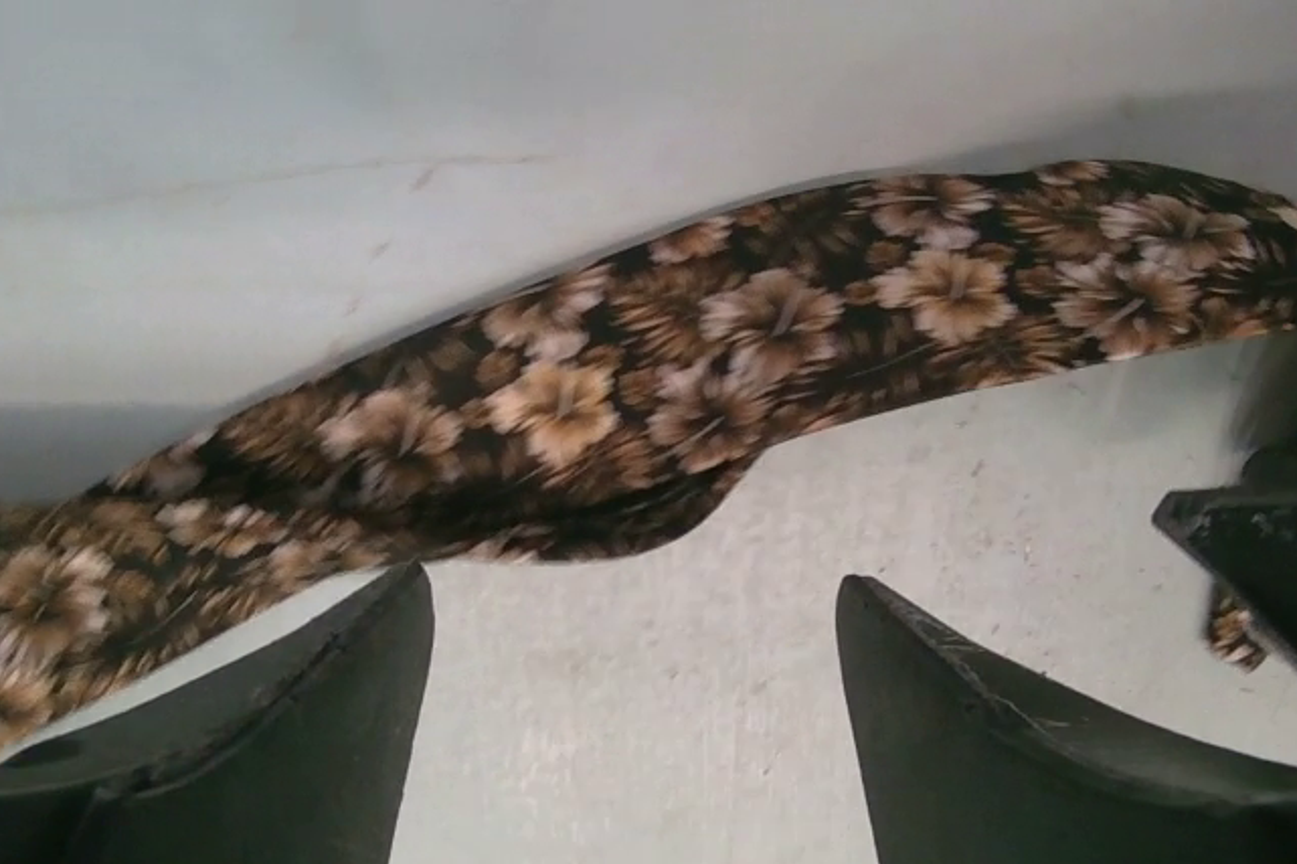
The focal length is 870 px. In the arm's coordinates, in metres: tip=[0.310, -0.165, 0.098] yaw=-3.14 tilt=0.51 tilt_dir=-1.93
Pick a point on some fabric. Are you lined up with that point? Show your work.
Fabric: at (555, 425)
Going straight down, the gripper lands at: (572, 442)
Offset right in the picture ≈ -0.003 m
Offset up in the picture ≈ 0.004 m
Picture right, in the arm's axes = (cos(yaw), sin(yaw)) = (cos(-3.14), sin(-3.14)) = (-1.000, -0.002)
Picture up, in the arm's axes = (-sin(yaw), cos(yaw)) = (0.002, -1.000)
Move = offset right · picture right + offset up · picture up = -0.003 · (-1.000, -0.002) + 0.004 · (0.002, -1.000) = (0.003, -0.004) m
New position = tip + move = (0.310, -0.165) + (0.003, -0.004) = (0.313, -0.169) m
Distance to move = √(0.003² + (-0.004)²) = 0.005 m
Lined up (within 0.02 m)? 0.005 < 0.02, so yes
